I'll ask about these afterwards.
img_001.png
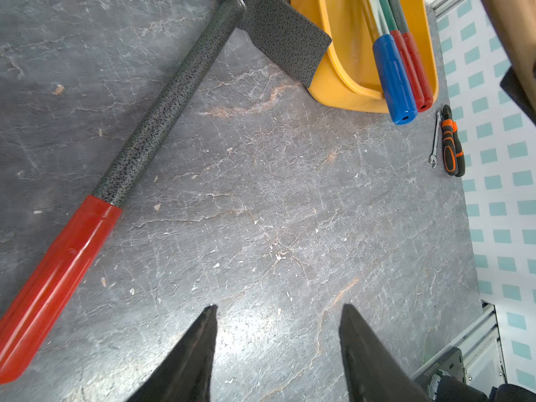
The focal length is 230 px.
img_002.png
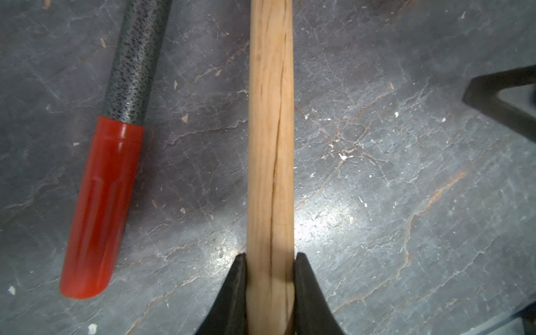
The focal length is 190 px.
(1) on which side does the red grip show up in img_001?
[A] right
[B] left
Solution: B
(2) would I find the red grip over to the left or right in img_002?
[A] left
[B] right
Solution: A
